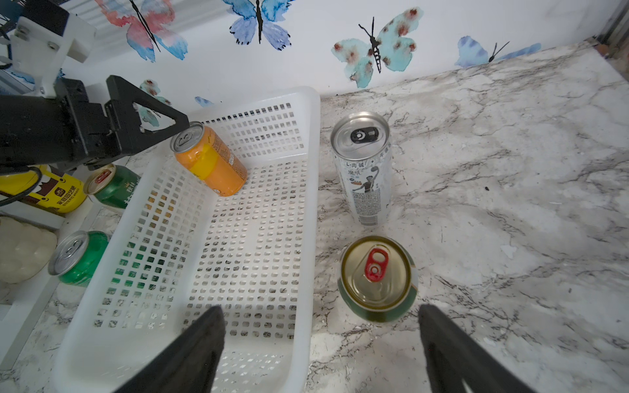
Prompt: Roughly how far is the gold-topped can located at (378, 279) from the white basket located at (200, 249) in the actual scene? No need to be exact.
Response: around 30 cm

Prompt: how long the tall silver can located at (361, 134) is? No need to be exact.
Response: around 13 cm

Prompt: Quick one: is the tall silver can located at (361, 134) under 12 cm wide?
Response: yes

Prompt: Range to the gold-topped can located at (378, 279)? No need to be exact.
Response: around 17 cm

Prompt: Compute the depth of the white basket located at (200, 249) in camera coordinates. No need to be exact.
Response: around 35 cm

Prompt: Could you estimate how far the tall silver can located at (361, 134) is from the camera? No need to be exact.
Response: around 20 cm

